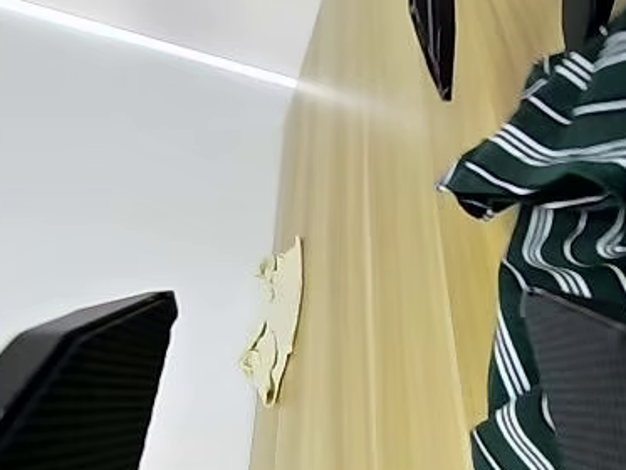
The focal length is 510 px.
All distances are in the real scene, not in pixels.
Between the spot at pixel x=549, y=203 and the spot at pixel x=299, y=435, what's the distance?
Answer:
418 millimeters.
Does the spot at pixel x=554, y=365 lie beyond 200 millimeters of the camera? Reply YES or NO.
Answer:
NO.
In terms of depth, which comes first from the camera: the spot at pixel x=269, y=94 or the spot at pixel x=17, y=188?
Answer:
The spot at pixel x=17, y=188.
